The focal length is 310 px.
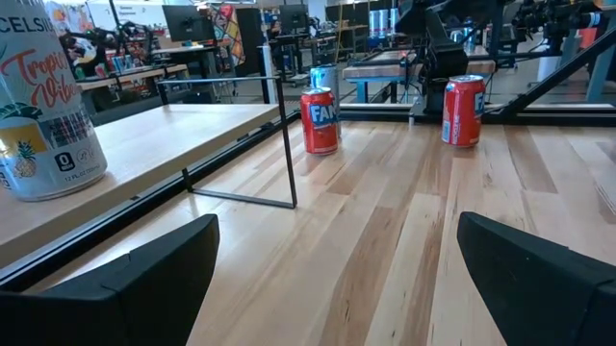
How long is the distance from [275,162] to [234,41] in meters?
4.55

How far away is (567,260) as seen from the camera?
2.71 inches

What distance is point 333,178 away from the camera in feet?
1.70

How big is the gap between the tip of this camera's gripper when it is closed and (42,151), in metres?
0.18

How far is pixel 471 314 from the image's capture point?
256 millimetres

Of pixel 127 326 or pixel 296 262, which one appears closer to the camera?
pixel 127 326

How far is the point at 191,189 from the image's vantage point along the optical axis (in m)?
0.53

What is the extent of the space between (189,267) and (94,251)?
0.40 metres

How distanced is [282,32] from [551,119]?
436.5 cm

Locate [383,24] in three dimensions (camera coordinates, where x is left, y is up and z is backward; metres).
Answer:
(-0.512, 1.055, -2.159)

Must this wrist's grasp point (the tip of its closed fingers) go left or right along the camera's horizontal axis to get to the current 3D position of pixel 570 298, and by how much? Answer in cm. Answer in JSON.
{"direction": "right", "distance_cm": 4.5}

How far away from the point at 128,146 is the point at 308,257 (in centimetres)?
21.1

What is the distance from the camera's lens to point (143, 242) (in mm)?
401

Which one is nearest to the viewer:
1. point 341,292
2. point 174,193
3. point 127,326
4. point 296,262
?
point 127,326

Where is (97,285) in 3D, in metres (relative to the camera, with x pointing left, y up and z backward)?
(0.042, -0.022, -0.061)

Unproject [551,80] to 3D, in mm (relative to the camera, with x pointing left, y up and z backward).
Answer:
(-469, 186, -600)

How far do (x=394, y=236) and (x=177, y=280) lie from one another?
0.32 meters

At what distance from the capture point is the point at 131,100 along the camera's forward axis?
3.51 meters

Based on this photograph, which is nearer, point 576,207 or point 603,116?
point 576,207

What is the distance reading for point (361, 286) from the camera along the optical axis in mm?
297

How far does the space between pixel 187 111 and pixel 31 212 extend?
0.830 ft

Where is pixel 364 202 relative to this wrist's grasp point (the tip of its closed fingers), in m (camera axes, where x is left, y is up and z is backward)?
(-0.066, -0.018, -0.330)

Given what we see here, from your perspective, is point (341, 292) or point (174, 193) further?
point (174, 193)

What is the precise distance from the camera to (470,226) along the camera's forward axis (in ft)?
0.32

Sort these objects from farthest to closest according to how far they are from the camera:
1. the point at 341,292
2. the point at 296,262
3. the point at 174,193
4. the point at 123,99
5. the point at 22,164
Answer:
the point at 123,99
the point at 174,193
the point at 296,262
the point at 341,292
the point at 22,164

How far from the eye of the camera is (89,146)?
0.20m

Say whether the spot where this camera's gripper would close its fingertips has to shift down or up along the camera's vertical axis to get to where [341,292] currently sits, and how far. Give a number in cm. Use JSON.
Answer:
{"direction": "down", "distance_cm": 9.1}
